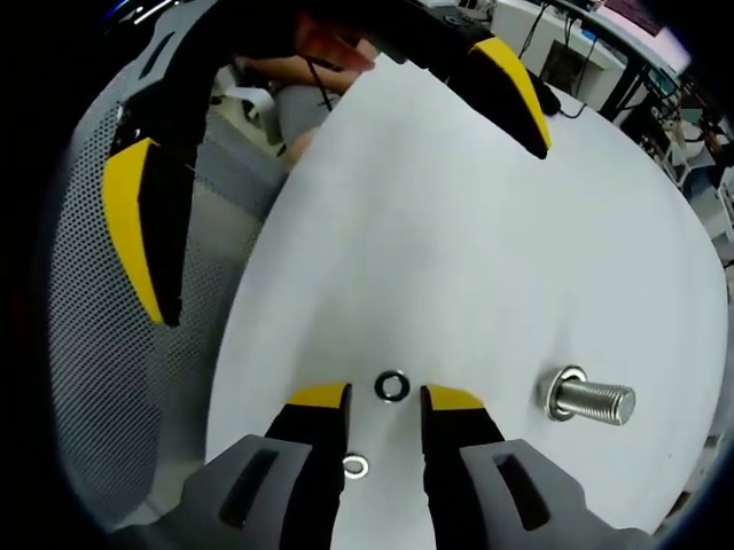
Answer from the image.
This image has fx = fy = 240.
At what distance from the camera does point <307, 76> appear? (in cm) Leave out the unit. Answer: 45.9
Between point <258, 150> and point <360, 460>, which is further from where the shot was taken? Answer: point <258, 150>
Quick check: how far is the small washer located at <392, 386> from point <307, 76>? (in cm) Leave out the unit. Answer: 71.4
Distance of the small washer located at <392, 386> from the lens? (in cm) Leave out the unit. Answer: 12.6
